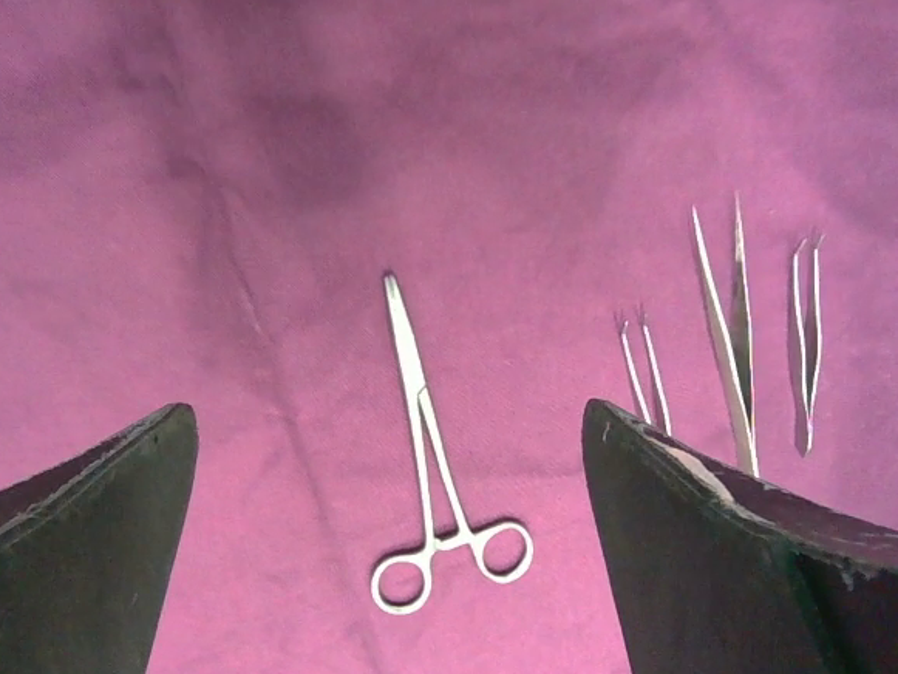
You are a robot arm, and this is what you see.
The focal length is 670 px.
(1) Along the approach direction, how far is the cloth at <96, 170> past the fingertips?
A. 0.080m
B. 0.017m
C. 0.037m
Solution: A. 0.080m
(2) Determine whether the gripper is lined up with the cloth at <96, 170> to a tolerance of 0.034m.
A. Yes
B. No
Solution: B. No
